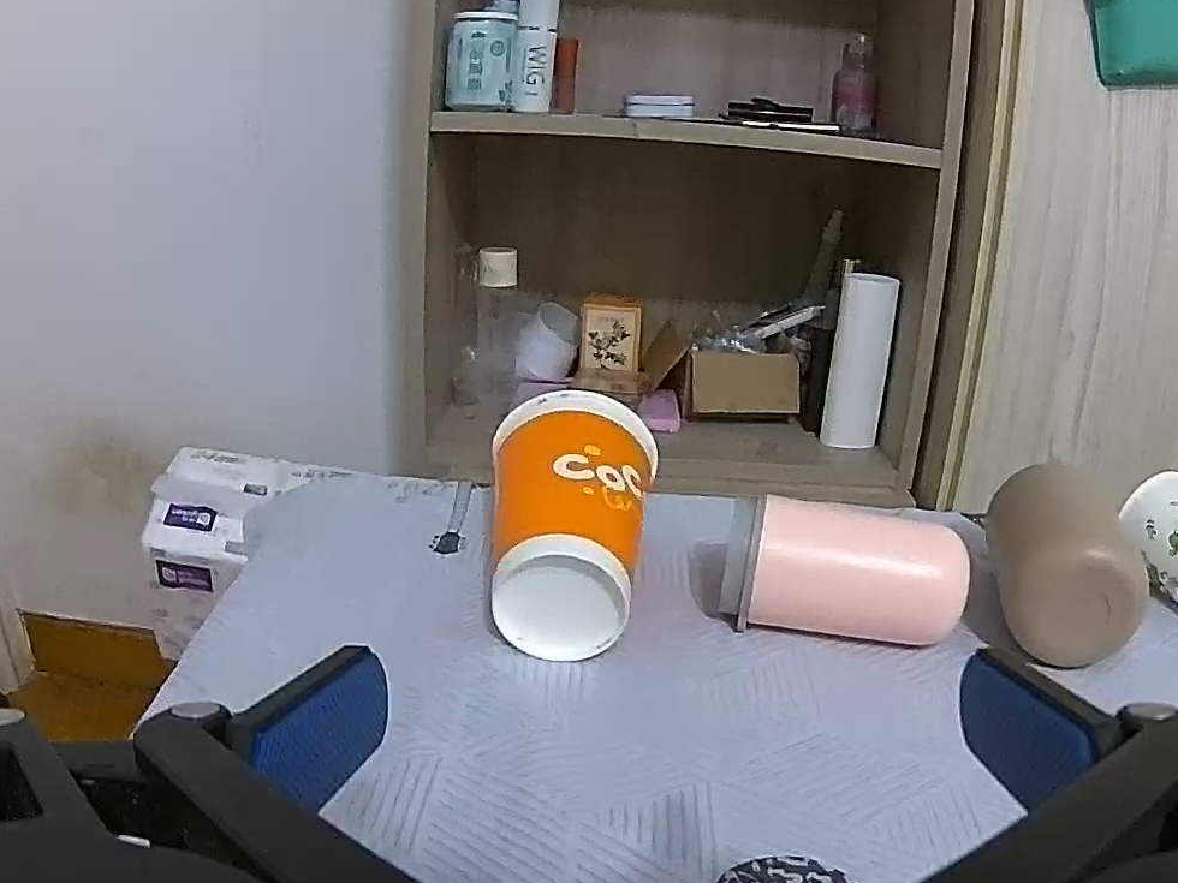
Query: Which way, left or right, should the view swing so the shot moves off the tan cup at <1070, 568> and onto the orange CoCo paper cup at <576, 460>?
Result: left
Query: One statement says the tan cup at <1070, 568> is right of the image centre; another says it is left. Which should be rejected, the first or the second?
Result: the second
